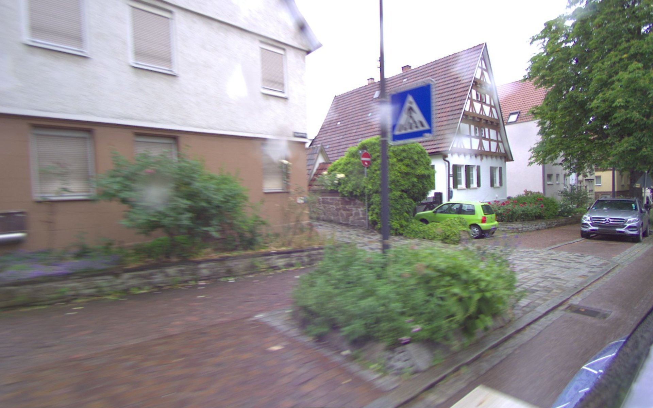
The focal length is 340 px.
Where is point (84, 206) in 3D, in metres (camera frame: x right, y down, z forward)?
(-4.52, 0.11, 6.42)

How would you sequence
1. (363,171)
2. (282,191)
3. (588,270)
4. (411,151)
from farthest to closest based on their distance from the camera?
(363,171) → (411,151) → (282,191) → (588,270)

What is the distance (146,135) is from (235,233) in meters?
2.82

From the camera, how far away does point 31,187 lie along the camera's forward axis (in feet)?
19.3

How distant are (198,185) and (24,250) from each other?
3.14 metres

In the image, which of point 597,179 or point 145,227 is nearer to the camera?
point 145,227

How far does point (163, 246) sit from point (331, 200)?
1003 centimetres

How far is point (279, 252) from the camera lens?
7.09 metres

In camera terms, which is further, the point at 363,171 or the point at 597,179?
the point at 597,179

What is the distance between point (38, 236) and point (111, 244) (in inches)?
44.3

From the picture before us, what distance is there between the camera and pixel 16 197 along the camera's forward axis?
227 inches

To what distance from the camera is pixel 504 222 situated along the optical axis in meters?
16.4

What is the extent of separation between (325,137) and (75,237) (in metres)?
22.3

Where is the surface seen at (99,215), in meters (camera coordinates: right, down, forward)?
(-4.34, 0.28, 6.58)

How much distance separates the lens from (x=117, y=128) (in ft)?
22.3

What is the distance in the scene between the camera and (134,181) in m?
5.61

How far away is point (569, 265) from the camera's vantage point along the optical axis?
8121 millimetres

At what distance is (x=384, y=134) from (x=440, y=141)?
1439cm

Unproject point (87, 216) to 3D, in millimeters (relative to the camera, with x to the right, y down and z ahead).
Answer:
(-4494, 302, 6462)

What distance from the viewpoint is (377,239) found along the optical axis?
11.6m

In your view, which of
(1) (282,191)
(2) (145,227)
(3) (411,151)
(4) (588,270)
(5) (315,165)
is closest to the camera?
(2) (145,227)

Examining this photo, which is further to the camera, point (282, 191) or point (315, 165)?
point (315, 165)

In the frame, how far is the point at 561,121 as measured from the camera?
61.3 feet
